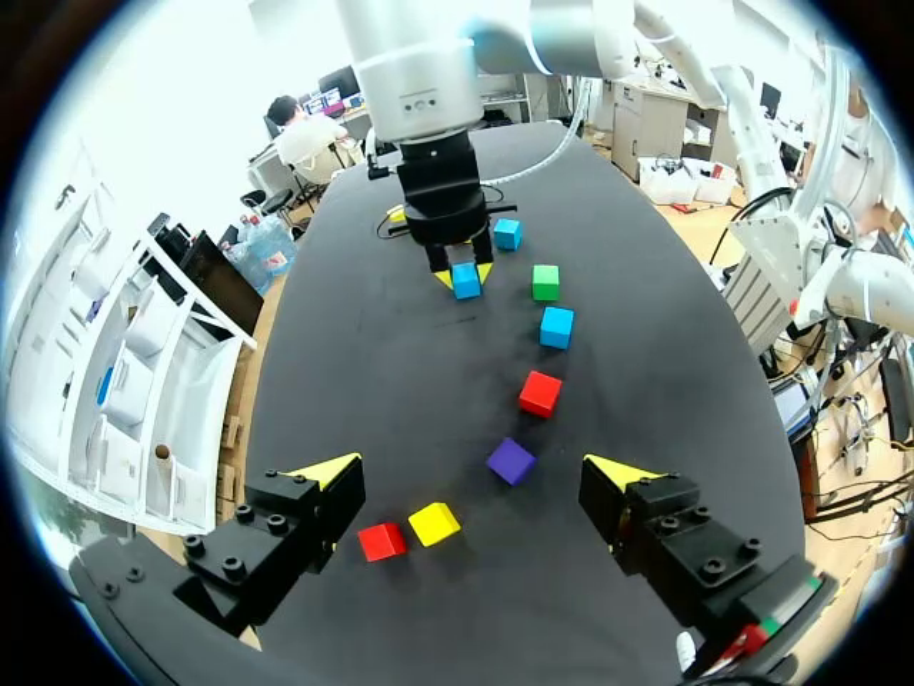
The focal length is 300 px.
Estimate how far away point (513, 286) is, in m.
0.370
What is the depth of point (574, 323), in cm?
32.6
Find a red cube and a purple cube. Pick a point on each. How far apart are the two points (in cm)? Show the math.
Red cube: at (382, 540), depth ≈ 21.5 cm
Purple cube: at (510, 460), depth ≈ 23.6 cm
Difference across the image ≈ 13.3 cm
Depth difference = 23.6 - 21.5 = 2.1 cm
Total distance = √(difference across the image² + depth difference²) = √(13.3² + 2.1²) = 13.5 cm
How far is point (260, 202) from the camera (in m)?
1.630
